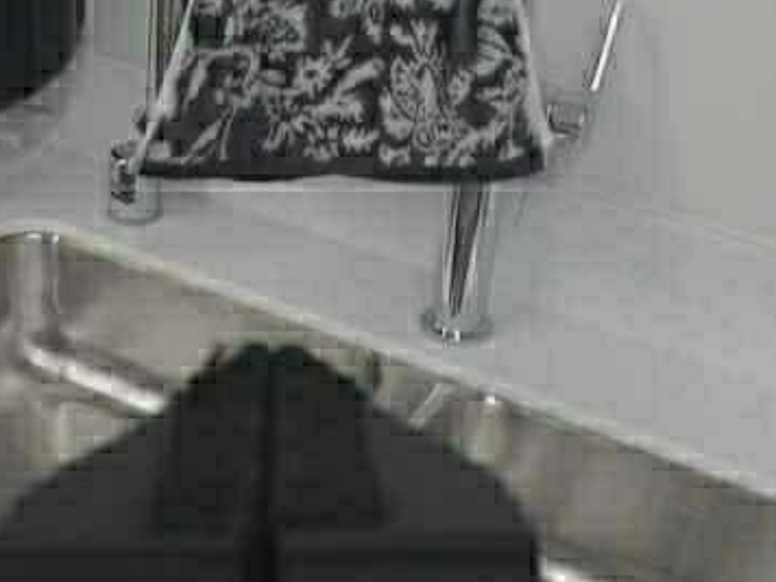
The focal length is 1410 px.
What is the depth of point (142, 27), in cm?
105.6
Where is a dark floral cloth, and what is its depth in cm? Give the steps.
Location: (367, 59)
Edges: (172, 68), (528, 48)
Span in pixels = √((528 − 172)² + (68 − 48)²) = 357 px
Actual span ≈ 20.5 cm
Distance from the camera = focal length × actual span / span in pixels = 1410 × 20.5 / 357 = 81.0 cm
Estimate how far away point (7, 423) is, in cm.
104.5
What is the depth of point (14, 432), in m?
1.041
